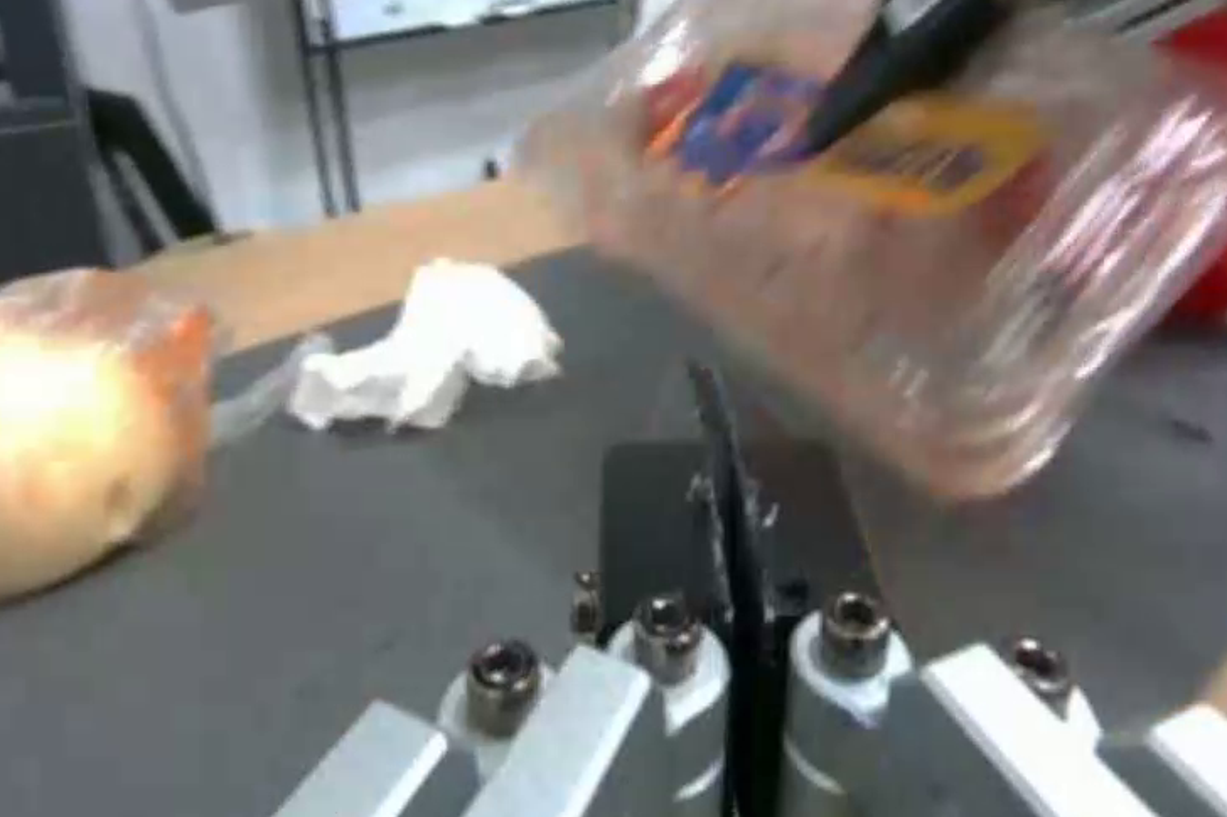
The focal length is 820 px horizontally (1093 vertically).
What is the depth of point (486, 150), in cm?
313.9
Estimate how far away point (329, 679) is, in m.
0.211
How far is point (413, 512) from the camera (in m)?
0.275
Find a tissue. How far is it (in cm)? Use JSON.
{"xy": [423, 347], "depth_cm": 33.7}
